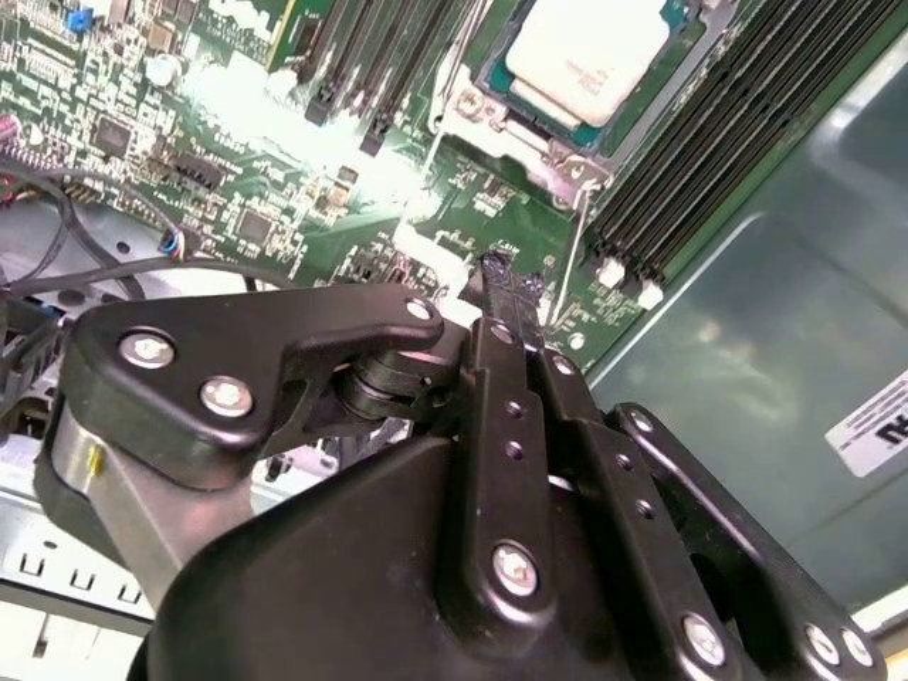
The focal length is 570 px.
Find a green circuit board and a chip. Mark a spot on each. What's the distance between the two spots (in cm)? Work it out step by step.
Green circuit board: at (307, 206), depth ≈ 22.3 cm
Chip: at (111, 138), depth ≈ 20.7 cm
Difference in the image plane ≈ 7.2 cm
Depth difference = 22.3 - 20.7 = 1.6 cm
Total distance = √(difference in the image plane² + depth difference²) = √(7.2² + 1.6²) = 7.4 cm
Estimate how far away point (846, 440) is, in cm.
14.8
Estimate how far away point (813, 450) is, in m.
0.155
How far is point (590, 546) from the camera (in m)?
0.083
